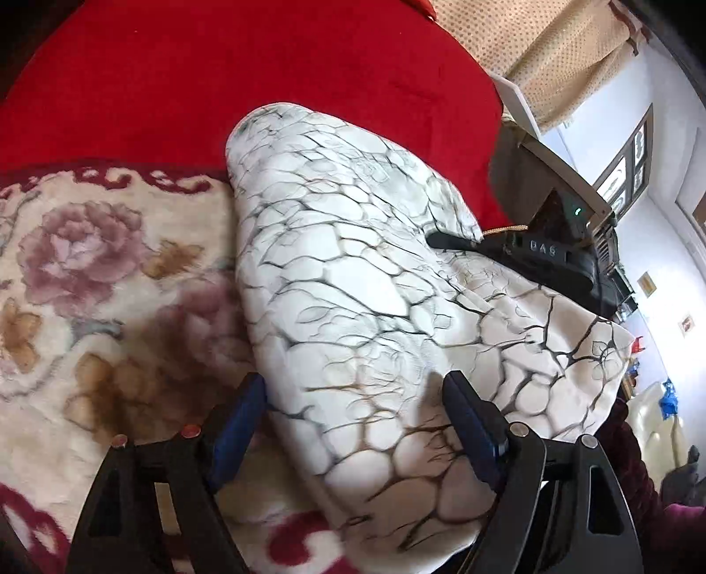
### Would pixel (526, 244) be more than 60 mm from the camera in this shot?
yes

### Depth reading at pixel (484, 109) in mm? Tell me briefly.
501 mm, roughly.

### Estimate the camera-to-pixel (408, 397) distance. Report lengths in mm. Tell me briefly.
It's 101 mm away.

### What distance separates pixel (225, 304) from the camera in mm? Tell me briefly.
That's 171 mm.

